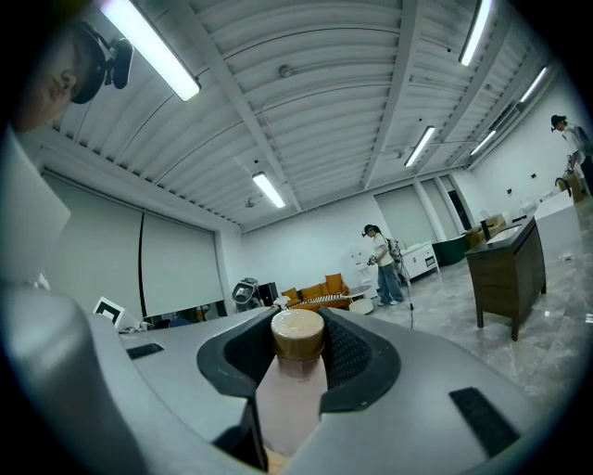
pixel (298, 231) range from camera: 402.0 centimeters.
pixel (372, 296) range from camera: 300.8 centimeters.
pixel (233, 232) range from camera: 389.6 centimeters.
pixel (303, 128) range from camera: 173.4 centimeters.
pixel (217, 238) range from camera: 327.6 centimeters.
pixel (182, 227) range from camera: 239.8 centimeters.
